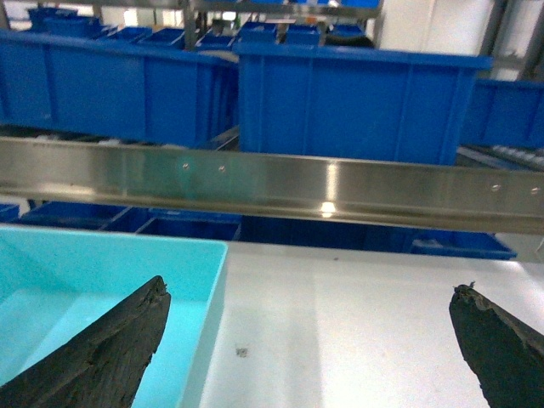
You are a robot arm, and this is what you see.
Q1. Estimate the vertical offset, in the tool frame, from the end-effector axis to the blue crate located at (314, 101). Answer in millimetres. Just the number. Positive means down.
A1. 41

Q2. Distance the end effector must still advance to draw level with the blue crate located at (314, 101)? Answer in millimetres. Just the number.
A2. 433

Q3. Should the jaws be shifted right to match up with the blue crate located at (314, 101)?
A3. Yes

